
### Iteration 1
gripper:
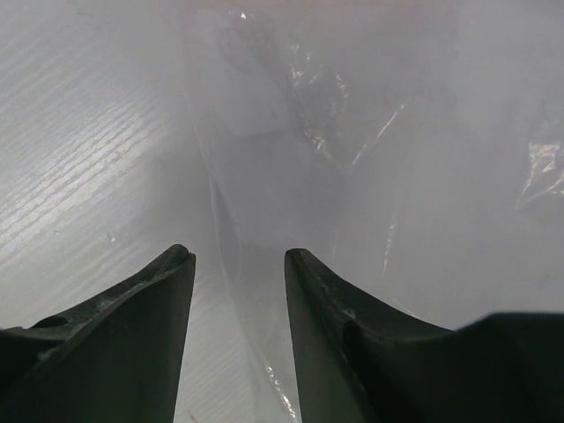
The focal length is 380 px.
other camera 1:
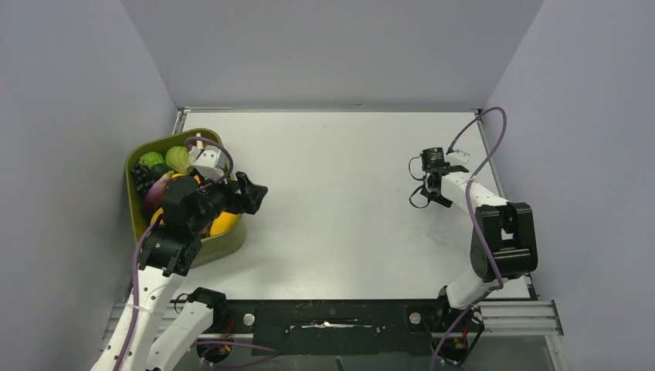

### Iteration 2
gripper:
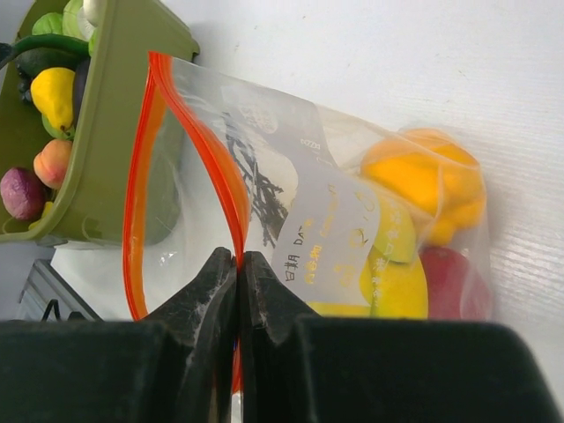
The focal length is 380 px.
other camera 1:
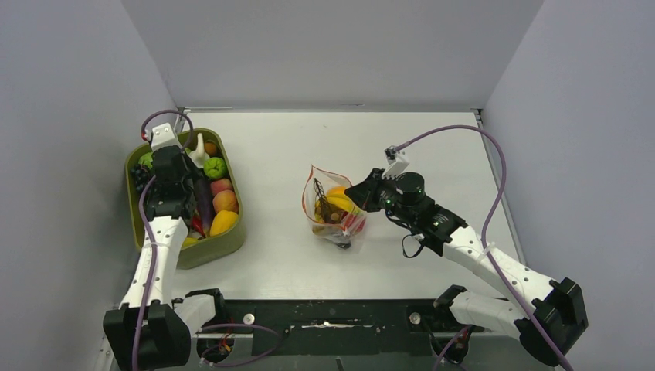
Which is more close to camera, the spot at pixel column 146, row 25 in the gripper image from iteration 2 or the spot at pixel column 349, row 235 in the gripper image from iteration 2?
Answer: spot at pixel column 349, row 235 in the gripper image from iteration 2
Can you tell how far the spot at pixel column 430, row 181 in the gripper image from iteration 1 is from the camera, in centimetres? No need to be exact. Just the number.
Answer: 22
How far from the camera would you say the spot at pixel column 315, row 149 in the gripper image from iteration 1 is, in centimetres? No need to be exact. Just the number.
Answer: 20
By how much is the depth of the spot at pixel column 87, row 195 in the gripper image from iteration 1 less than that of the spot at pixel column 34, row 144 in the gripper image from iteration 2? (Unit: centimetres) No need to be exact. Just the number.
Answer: 39
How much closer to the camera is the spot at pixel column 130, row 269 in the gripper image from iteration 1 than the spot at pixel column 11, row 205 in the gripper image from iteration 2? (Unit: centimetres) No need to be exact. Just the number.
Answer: 29
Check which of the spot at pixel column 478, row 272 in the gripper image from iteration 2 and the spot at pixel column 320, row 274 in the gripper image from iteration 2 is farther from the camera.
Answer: spot at pixel column 478, row 272 in the gripper image from iteration 2
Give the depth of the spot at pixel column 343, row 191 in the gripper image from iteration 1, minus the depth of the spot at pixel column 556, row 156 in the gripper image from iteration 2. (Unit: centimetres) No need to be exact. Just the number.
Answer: -9
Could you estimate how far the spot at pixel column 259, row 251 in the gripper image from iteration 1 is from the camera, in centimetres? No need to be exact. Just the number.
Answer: 20
